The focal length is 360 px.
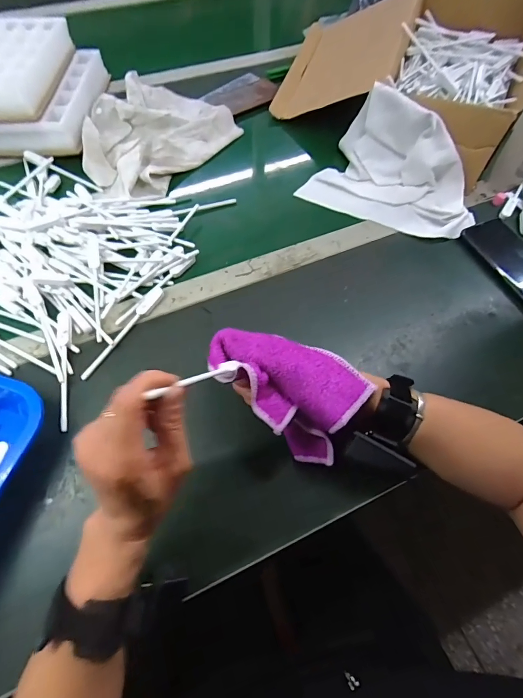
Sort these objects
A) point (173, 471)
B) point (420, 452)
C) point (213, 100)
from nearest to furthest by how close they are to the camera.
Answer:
1. point (173, 471)
2. point (420, 452)
3. point (213, 100)

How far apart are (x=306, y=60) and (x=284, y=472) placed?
74.6 centimetres

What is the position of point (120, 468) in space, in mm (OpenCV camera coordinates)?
(-88, 74, 228)

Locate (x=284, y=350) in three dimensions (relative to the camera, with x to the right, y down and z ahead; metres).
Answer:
(0.022, 0.001, 0.351)

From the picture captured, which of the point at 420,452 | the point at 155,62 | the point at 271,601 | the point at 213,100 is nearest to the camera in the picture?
the point at 420,452

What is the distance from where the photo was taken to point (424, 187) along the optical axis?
56.5 centimetres

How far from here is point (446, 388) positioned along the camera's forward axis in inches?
17.62

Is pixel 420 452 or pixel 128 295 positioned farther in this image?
pixel 128 295

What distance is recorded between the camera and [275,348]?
35.1cm

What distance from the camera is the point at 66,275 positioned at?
1.562 feet

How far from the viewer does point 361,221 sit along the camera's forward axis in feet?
1.83

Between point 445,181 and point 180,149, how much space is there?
423 mm

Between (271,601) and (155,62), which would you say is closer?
(271,601)

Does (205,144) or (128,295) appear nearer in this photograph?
(128,295)

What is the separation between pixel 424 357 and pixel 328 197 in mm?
296

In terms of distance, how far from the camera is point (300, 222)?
1.816ft

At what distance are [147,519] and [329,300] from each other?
0.35 m

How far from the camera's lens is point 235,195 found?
0.58 m

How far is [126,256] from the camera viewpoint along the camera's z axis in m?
0.50

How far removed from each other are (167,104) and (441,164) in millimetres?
492

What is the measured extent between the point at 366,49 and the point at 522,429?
0.66 meters

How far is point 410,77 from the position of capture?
630mm

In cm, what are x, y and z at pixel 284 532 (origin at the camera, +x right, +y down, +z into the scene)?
(2.6, 20.8, 41.2)
